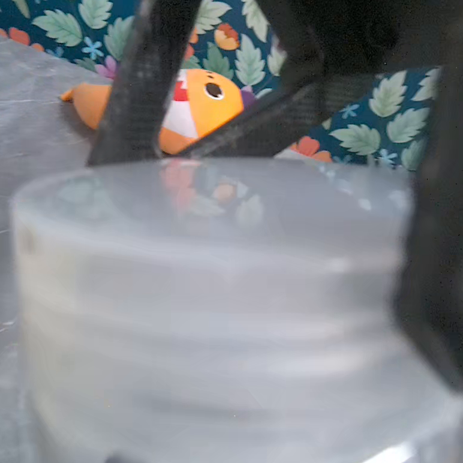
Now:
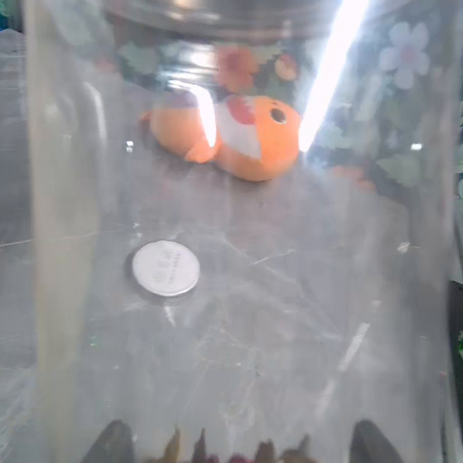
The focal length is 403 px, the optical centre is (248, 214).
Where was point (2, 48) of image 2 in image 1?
out of view
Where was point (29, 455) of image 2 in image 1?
out of view
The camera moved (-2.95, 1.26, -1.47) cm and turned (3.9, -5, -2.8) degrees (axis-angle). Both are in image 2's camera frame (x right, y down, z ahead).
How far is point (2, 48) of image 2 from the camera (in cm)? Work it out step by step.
Match in image 1: out of view, so can't triangulate
Depth by eye: about 62.7 cm
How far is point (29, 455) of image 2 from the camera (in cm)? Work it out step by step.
Match in image 1: out of view, so can't triangulate
Depth by eye: about 25.0 cm
